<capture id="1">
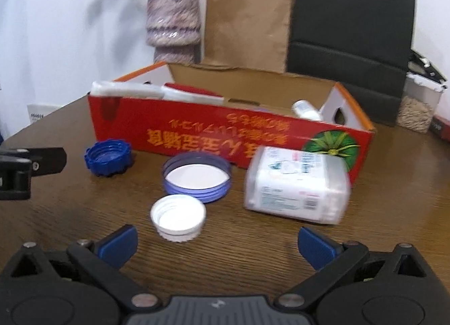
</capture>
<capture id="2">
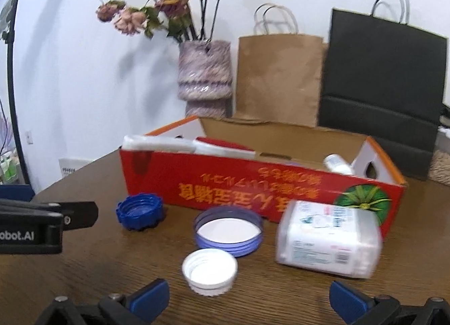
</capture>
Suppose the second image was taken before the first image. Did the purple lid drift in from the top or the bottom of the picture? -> the bottom
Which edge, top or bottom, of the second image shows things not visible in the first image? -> top
